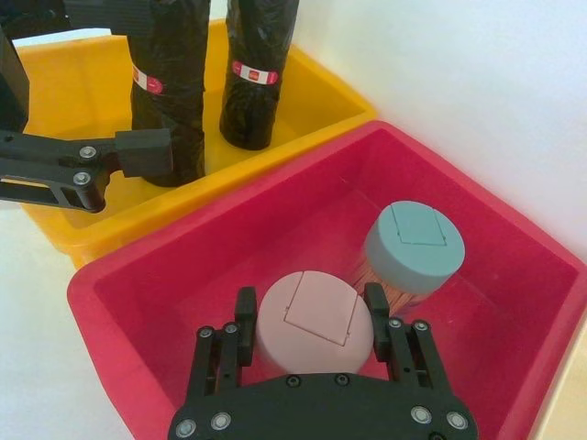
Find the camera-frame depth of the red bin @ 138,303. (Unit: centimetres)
18.8 centimetres

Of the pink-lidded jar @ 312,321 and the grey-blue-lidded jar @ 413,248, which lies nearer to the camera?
The pink-lidded jar

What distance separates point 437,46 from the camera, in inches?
9.7 inches

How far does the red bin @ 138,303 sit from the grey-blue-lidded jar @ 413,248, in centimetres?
14.4 centimetres

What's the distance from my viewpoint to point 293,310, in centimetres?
13.8 centimetres

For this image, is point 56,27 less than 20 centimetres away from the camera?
Yes

